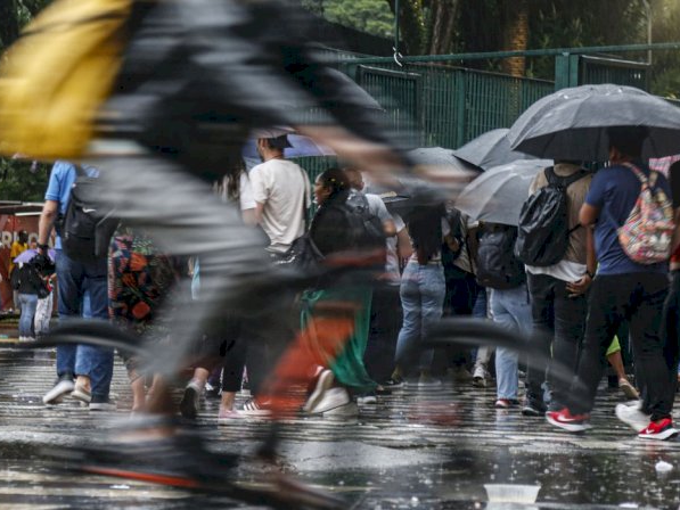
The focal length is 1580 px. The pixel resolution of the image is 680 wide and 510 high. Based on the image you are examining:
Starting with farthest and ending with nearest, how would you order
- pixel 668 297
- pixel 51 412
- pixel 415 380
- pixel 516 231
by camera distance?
pixel 516 231, pixel 668 297, pixel 51 412, pixel 415 380

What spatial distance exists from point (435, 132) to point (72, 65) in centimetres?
1264

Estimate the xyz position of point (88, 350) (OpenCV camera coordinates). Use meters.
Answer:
(-0.60, 0.23, 3.77)

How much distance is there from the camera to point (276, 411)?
3225 mm

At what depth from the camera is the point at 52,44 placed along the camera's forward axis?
3.07 metres

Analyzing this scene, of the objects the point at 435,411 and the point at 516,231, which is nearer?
the point at 435,411

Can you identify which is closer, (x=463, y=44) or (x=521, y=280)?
(x=521, y=280)

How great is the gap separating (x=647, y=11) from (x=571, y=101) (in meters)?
16.7

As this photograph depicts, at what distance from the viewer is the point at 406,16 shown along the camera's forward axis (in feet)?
80.5

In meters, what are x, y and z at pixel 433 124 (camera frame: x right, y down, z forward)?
(0.93, -1.29, 15.67)

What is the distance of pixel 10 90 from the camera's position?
310 centimetres

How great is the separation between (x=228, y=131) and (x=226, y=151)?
0.14ft

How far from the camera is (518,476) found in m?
5.03

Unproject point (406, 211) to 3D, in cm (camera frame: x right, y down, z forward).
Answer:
(14, -10, 344)

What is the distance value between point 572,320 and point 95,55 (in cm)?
725

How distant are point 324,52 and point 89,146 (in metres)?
0.52

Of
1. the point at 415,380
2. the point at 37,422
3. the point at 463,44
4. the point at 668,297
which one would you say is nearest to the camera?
the point at 415,380

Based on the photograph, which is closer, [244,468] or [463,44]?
[244,468]

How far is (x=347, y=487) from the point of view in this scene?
3582mm

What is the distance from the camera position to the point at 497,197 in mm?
10190

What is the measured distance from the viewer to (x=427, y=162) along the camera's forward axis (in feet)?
10.8

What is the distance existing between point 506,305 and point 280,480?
26.8 feet

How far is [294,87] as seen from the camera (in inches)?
120
